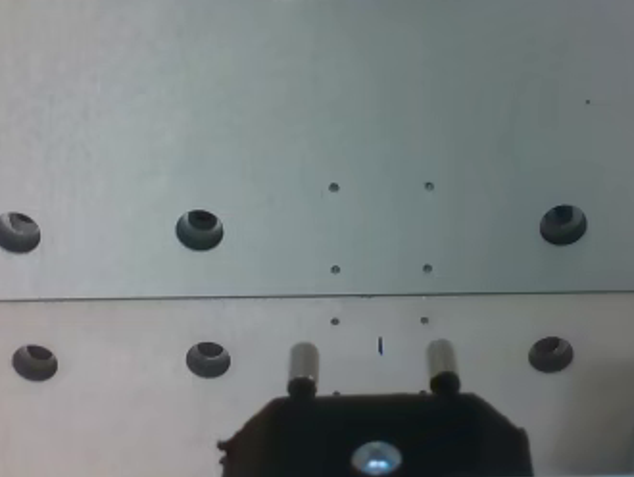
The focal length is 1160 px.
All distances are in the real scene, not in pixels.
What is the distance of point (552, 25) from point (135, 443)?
24.9cm

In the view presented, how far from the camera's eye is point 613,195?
1.448 feet

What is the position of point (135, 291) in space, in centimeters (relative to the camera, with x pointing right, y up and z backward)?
(-7.2, -2.1, -46.5)

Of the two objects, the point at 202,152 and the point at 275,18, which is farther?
the point at 202,152

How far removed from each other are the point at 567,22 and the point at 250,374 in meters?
0.193

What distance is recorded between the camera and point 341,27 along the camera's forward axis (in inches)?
16.10

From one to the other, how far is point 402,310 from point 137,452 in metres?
0.134

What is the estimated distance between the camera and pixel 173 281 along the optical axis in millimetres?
462

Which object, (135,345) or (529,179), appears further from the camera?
(135,345)

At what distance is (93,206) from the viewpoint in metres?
0.446

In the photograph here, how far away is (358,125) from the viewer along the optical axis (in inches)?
16.83

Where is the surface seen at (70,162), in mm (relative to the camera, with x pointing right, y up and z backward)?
(-92, 28, -437)

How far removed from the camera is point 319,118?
42.6cm

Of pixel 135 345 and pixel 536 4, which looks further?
pixel 135 345

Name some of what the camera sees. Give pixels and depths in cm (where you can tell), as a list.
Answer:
- metal counter (20, 14): 40.8 cm
- black plug (375, 447)

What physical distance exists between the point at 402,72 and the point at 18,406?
218 millimetres

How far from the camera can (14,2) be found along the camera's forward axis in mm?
406

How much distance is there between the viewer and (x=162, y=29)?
0.410m
